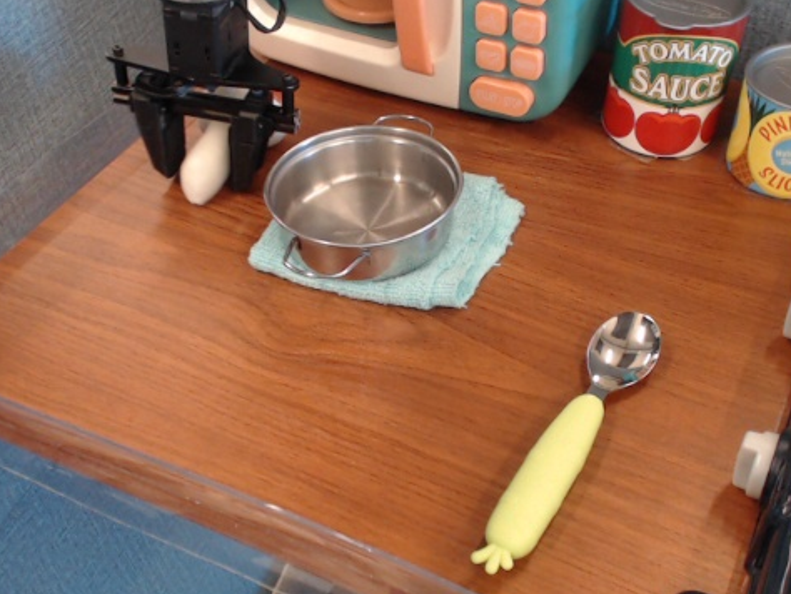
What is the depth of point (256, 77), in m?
0.521
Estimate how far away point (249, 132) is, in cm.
53.0
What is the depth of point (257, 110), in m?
0.525
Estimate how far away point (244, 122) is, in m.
0.526
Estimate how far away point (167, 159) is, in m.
0.559
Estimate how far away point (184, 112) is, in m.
0.541
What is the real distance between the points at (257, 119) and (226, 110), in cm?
2.3
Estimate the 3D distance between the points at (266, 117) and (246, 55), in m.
0.037
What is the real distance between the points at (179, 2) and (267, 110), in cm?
7.2
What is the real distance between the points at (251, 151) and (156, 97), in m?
0.057
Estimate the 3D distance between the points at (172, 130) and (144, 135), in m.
0.020
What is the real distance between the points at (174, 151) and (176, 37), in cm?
7.8
